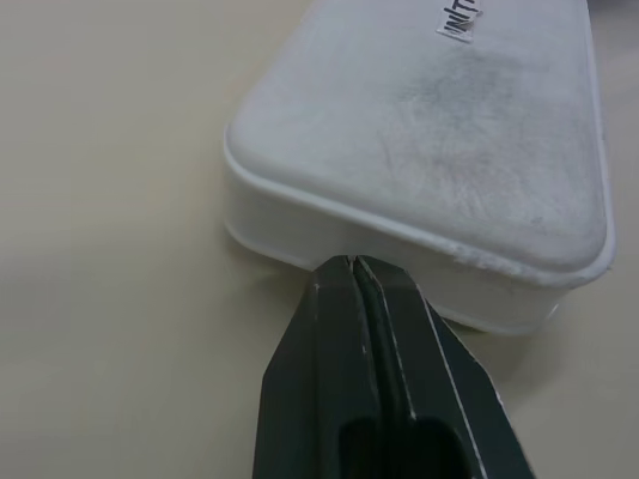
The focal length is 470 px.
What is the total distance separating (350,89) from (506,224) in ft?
0.156

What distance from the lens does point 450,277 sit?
0.096m

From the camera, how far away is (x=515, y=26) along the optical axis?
0.140m

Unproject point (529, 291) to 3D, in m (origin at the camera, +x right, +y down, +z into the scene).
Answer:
(0.041, 0.010, 0.094)

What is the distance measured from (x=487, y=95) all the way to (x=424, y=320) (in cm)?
7.2

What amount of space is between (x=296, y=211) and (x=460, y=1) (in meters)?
0.095

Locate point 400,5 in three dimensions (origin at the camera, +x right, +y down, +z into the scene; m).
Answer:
(0.024, -0.069, 0.138)

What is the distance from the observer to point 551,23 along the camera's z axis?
146 millimetres

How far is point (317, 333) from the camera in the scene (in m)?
0.066

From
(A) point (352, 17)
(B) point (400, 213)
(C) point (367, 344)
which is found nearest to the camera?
(C) point (367, 344)

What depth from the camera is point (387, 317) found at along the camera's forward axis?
68 mm

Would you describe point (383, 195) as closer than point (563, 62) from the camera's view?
Yes

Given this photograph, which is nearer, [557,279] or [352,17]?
[557,279]

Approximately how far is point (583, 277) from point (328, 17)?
93 mm

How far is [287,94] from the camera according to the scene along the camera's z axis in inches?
4.27

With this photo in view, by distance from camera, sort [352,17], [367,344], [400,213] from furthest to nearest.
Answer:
[352,17] > [400,213] > [367,344]

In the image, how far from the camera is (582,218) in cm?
9.6

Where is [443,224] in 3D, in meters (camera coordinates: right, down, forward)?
(0.023, -0.003, 0.091)

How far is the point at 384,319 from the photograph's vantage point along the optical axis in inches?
2.70

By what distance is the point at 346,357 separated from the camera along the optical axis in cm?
6.2

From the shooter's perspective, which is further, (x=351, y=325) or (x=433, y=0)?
(x=433, y=0)
